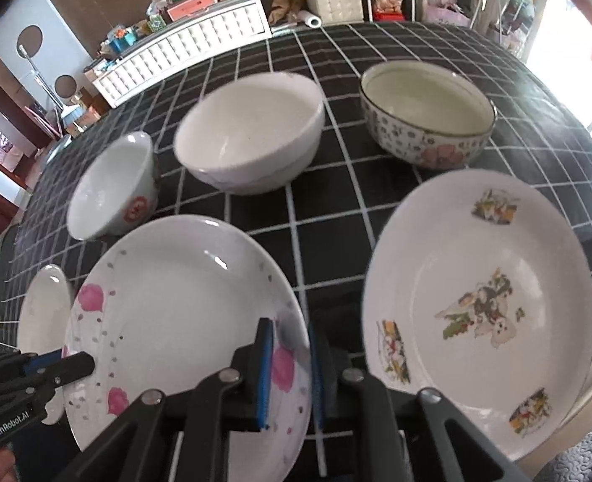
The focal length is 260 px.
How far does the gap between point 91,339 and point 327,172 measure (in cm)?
22.8

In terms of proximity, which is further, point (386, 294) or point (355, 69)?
point (355, 69)

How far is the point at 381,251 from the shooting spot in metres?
0.126

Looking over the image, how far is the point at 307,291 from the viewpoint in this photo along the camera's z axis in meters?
0.160

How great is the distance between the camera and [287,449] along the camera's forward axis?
8.7 cm

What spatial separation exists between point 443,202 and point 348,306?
8.9cm

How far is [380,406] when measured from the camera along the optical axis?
0.058 metres

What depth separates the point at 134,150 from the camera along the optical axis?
0.204 metres

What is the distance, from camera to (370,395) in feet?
0.206

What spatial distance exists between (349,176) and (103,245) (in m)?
0.257

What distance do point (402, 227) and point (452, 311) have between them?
60 millimetres

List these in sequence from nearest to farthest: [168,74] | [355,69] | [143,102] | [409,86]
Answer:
[409,86] → [355,69] → [143,102] → [168,74]

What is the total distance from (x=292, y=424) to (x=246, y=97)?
230 millimetres

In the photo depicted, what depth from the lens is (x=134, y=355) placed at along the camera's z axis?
141mm

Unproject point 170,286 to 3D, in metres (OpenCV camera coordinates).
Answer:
(-0.083, 0.029, 0.153)

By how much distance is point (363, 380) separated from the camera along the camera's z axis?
0.233 ft

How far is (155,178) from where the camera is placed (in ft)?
0.616

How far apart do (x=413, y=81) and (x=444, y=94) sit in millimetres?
28

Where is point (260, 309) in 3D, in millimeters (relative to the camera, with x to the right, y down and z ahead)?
(-18, 35, 126)

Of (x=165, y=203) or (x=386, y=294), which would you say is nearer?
(x=386, y=294)

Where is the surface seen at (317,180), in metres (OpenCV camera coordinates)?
(0.017, -0.047, 0.196)

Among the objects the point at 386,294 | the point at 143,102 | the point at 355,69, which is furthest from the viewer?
the point at 143,102

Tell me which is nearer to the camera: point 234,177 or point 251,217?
point 234,177
